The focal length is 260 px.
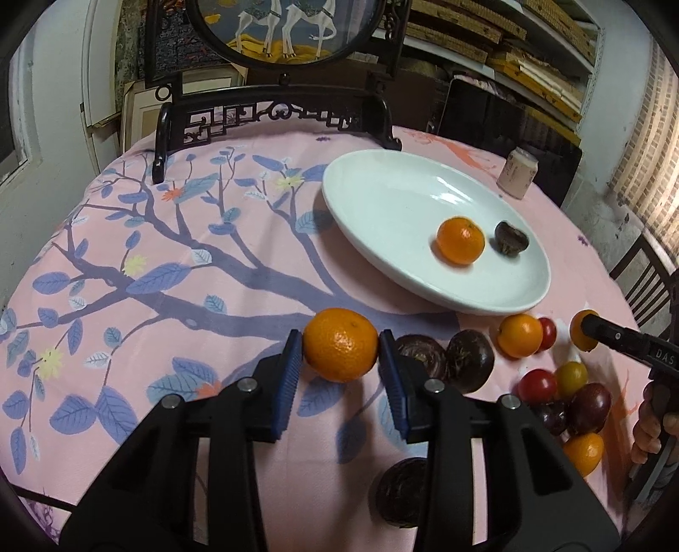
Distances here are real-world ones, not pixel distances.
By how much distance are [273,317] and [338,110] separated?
0.386 metres

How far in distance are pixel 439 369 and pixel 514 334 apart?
0.253ft

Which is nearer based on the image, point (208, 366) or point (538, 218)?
point (208, 366)

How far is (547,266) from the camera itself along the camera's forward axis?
8.24 inches

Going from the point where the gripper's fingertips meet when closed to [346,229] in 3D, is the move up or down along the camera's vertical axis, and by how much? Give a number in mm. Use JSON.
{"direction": "up", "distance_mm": 62}

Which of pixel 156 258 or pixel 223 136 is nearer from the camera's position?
pixel 156 258

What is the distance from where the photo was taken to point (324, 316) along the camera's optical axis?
0.391 ft

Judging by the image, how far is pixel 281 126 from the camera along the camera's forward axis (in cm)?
41.4

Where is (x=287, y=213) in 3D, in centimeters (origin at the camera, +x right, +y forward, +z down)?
(-4.9, 23.9, -5.3)

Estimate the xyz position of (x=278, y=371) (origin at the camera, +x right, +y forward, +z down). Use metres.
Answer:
(-0.021, 0.083, 0.035)

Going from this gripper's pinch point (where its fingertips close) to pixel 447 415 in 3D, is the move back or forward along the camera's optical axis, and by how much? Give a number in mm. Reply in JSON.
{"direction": "back", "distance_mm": 71}

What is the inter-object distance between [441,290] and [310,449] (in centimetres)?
12.0

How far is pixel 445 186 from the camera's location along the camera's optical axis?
32.7 cm

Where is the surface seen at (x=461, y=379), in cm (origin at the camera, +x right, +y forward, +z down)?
(7.2, 13.2, 6.5)

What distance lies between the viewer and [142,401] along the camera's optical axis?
0.106 m

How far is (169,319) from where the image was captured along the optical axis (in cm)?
14.7

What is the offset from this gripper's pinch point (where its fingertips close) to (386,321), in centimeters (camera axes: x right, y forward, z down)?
(3.3, 4.8, 0.2)

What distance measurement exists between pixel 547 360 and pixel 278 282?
0.809ft

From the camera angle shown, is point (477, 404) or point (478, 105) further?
point (478, 105)

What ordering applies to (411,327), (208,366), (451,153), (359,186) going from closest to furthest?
1. (208,366)
2. (411,327)
3. (359,186)
4. (451,153)

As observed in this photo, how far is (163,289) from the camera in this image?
6.36 inches

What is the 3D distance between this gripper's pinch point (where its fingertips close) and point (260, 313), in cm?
6.2

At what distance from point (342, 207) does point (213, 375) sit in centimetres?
17.3

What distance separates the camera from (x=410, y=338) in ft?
0.501

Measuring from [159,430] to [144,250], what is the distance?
0.629 feet

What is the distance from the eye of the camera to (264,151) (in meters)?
0.330

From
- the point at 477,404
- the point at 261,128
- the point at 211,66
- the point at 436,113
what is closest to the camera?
the point at 477,404
